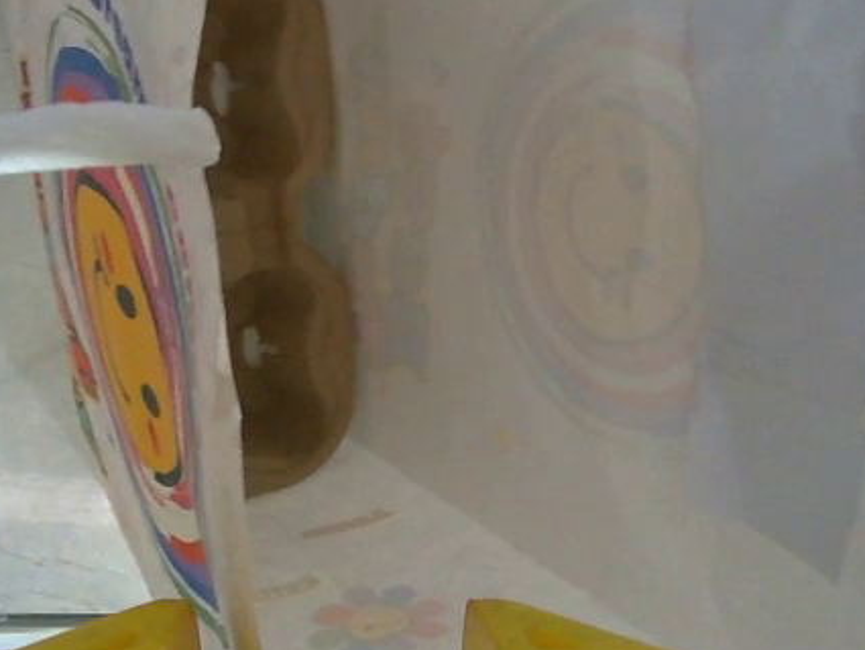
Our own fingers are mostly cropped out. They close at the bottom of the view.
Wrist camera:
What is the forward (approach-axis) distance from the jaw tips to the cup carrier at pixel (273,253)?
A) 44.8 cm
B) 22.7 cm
B) 22.7 cm
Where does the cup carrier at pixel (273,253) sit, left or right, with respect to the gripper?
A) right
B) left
B) left
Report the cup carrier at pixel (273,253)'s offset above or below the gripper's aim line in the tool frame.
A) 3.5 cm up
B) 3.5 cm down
B) 3.5 cm down
